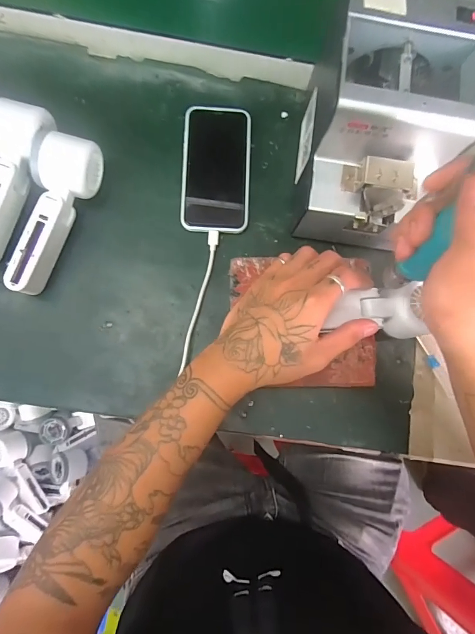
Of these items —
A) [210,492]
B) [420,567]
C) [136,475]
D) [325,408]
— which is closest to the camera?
[136,475]

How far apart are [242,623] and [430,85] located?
1.643 ft

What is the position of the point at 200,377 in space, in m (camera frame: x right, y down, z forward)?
(-0.031, 0.052, 0.319)

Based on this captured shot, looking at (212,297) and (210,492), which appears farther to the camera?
(210,492)

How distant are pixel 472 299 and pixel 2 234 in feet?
1.41

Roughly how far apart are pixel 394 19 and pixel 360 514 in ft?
1.86

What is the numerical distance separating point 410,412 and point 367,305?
14.1 centimetres

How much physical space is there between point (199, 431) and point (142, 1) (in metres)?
0.72

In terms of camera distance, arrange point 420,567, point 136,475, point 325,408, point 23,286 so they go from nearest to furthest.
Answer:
point 136,475 < point 23,286 < point 325,408 < point 420,567

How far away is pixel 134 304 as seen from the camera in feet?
1.34

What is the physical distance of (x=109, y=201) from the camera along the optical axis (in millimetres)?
418

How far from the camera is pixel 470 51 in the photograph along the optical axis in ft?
1.05

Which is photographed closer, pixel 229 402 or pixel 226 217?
pixel 229 402

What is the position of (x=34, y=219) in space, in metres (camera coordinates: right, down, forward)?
(-0.199, -0.095, 0.365)

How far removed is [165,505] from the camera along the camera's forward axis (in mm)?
311

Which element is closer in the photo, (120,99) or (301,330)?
(301,330)

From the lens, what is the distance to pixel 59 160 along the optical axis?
36.8cm

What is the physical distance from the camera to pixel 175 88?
1.424 ft

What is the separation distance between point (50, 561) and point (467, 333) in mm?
348

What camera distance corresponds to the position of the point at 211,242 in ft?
1.37

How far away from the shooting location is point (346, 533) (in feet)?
1.68

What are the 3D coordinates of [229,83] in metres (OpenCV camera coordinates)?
(-0.009, -0.273, 0.437)

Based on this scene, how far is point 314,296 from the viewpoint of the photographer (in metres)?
0.30
